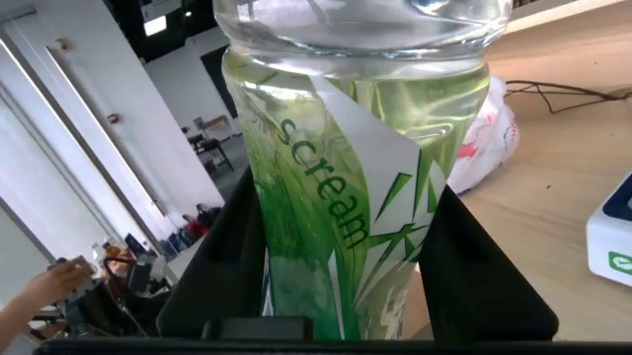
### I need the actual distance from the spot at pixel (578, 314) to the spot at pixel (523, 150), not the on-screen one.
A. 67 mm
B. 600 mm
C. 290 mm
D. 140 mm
C.

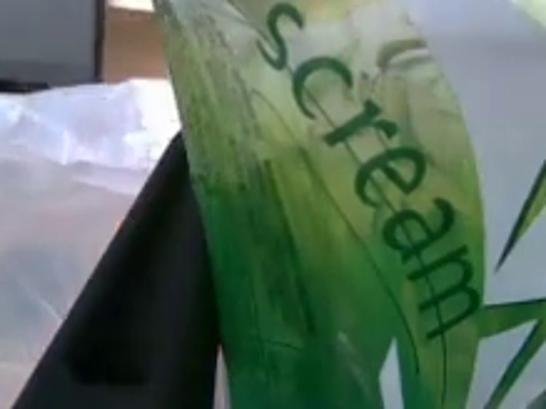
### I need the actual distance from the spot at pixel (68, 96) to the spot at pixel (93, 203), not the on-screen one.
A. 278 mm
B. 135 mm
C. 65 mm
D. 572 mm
C.

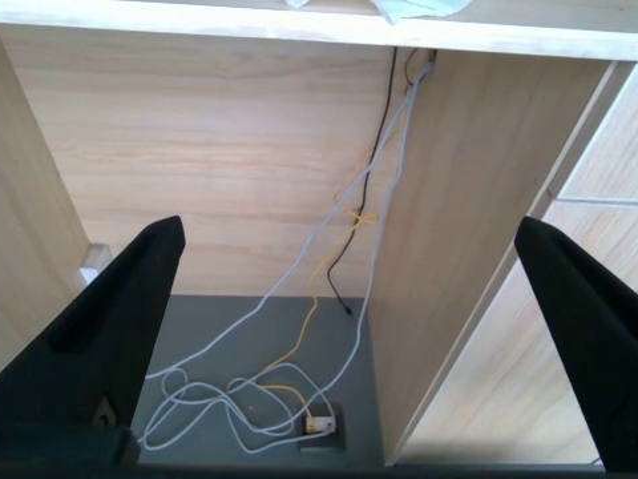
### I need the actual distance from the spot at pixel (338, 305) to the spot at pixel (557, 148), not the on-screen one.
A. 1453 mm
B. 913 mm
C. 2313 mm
B.

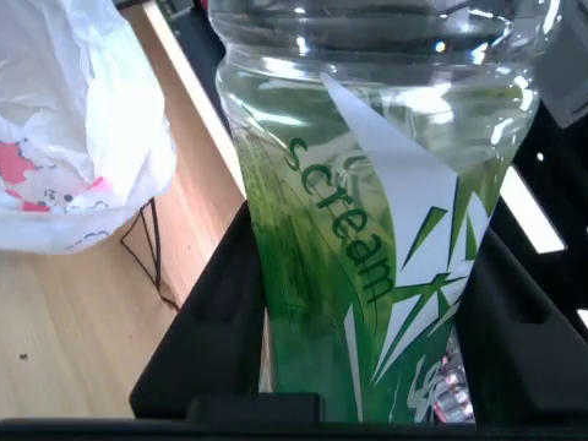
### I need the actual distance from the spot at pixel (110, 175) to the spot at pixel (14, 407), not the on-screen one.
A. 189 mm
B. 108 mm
A.

